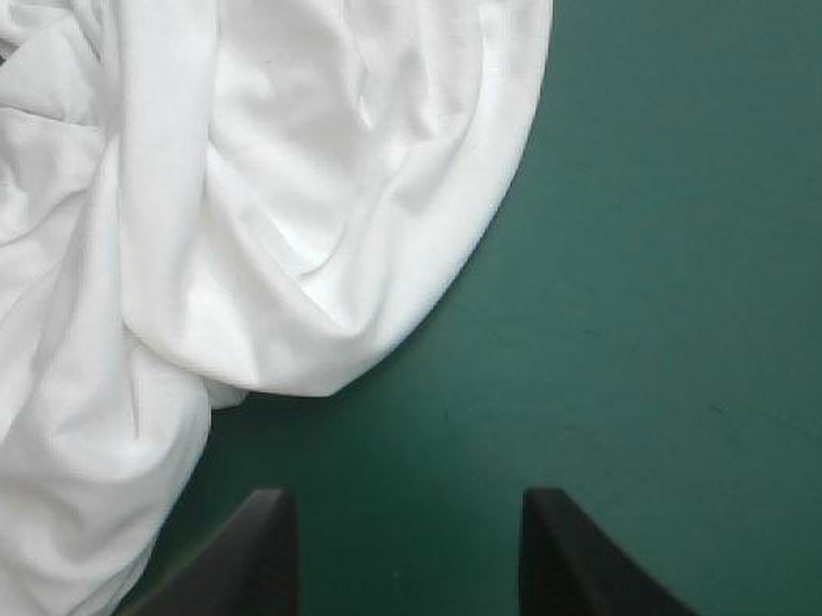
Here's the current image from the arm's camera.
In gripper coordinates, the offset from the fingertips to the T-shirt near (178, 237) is 9 cm to the left, 0 cm up and 19 cm forward.
